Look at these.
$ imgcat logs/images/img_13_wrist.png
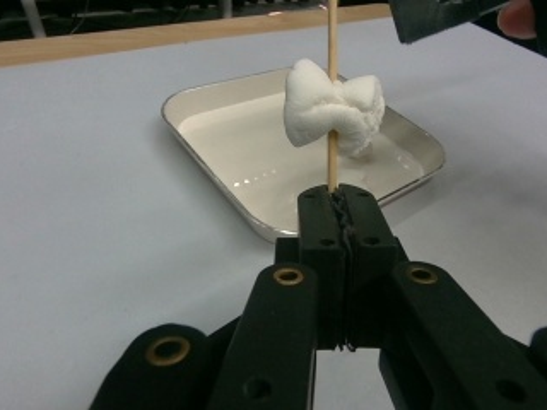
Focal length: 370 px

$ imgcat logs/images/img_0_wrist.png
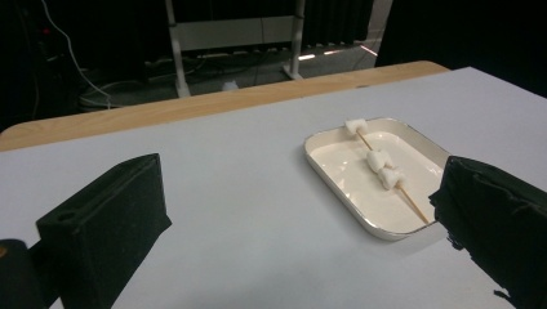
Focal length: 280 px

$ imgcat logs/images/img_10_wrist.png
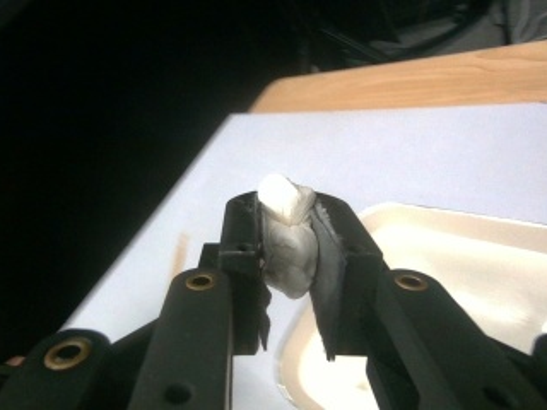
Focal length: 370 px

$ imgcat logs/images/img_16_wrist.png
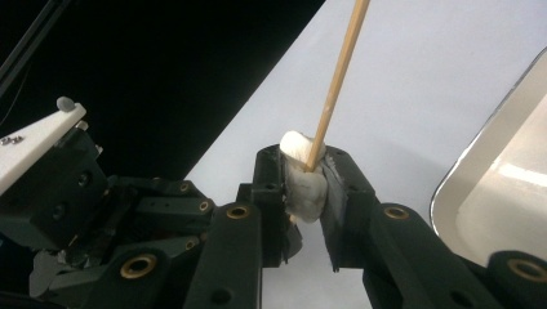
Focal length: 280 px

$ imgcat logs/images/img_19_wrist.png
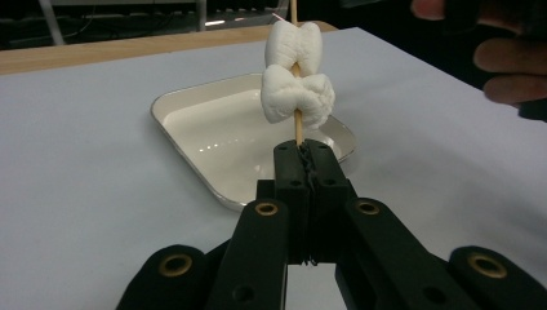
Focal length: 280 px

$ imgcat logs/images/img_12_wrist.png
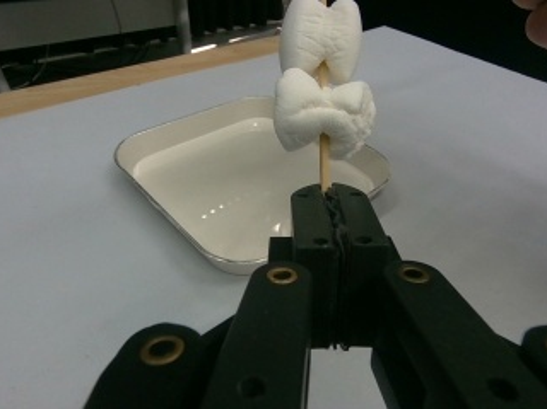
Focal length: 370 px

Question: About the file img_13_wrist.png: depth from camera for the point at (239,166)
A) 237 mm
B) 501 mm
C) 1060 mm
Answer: A)

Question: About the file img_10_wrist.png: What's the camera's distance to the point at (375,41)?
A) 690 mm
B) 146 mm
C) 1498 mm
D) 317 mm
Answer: C)

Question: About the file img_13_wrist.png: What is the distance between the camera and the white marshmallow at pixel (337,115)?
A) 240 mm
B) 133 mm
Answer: B)

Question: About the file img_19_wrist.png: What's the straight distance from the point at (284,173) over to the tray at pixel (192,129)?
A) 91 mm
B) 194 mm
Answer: B)

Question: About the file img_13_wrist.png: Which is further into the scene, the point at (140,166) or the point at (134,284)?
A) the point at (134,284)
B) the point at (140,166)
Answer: B)

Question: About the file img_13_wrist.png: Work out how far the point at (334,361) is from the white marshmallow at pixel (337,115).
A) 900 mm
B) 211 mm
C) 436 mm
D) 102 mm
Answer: D)

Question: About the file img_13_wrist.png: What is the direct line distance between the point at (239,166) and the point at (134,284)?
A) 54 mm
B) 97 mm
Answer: B)

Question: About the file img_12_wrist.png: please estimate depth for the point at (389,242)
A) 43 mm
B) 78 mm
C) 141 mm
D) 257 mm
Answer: B)

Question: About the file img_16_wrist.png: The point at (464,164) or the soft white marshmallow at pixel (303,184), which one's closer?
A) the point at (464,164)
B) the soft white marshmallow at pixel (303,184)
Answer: B)

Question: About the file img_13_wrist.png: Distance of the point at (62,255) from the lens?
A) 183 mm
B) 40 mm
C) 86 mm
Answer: A)

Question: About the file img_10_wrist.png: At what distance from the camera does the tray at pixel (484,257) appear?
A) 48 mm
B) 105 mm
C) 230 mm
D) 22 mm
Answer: C)

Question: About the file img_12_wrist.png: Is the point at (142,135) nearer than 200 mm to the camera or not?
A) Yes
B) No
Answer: B)

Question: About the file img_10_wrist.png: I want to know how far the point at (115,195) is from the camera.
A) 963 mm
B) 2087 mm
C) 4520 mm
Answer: A)

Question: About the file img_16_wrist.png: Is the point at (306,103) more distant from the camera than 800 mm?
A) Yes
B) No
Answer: B)

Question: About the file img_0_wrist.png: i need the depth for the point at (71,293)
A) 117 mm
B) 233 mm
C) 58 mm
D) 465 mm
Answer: C)

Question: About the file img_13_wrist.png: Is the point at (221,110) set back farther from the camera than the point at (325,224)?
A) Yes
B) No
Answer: A)

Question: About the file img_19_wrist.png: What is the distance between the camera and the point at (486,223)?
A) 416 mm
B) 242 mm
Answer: B)

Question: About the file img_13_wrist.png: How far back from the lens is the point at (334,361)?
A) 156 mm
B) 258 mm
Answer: A)

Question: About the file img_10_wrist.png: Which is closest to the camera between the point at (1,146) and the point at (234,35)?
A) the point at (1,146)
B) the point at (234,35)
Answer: A)

